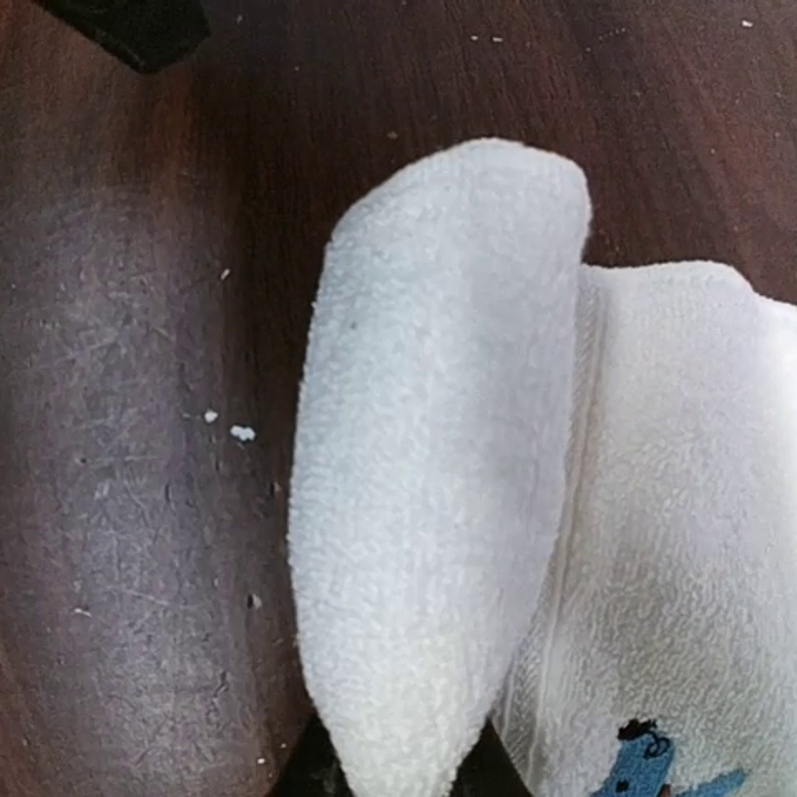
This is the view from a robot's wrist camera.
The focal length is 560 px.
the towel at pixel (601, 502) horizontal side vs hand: right
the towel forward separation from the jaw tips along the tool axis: 1.5 centimeters
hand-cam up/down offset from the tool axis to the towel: up by 3.3 centimeters
